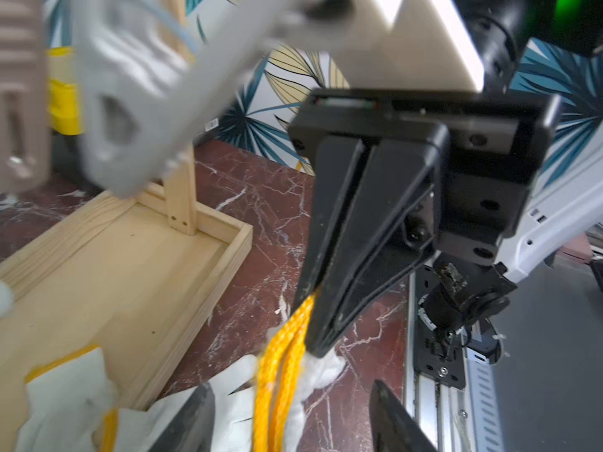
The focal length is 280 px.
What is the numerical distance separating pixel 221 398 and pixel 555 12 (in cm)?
41.1

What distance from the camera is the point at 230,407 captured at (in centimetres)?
32.2

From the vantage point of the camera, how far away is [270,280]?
0.46m

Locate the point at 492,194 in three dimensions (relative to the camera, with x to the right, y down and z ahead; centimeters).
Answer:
(7.4, -1.1, 11.2)

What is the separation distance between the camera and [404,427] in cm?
7.2

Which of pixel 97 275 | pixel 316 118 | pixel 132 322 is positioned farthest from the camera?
pixel 97 275

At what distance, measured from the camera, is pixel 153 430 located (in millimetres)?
277

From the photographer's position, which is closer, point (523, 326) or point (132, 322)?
point (132, 322)

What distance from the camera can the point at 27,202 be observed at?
45.5 centimetres

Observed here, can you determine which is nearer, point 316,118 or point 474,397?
point 316,118

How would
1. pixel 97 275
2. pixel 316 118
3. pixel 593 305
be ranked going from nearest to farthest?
pixel 316 118, pixel 97 275, pixel 593 305

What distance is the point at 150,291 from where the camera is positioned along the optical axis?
15.42 inches

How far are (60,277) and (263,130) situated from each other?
514mm

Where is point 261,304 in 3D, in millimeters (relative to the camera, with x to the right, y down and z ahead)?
(-62, 113, 424)

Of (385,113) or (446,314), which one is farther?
(446,314)

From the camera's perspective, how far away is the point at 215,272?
0.38 metres

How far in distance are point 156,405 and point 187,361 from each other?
58 millimetres

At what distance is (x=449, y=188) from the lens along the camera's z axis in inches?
4.77

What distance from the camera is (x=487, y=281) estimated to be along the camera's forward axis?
357 millimetres

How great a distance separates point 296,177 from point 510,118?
22.77 inches

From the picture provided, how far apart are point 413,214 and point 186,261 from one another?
39.9 centimetres

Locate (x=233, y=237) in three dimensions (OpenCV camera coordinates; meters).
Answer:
(-0.115, 0.019, 0.465)

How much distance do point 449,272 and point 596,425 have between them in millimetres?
294
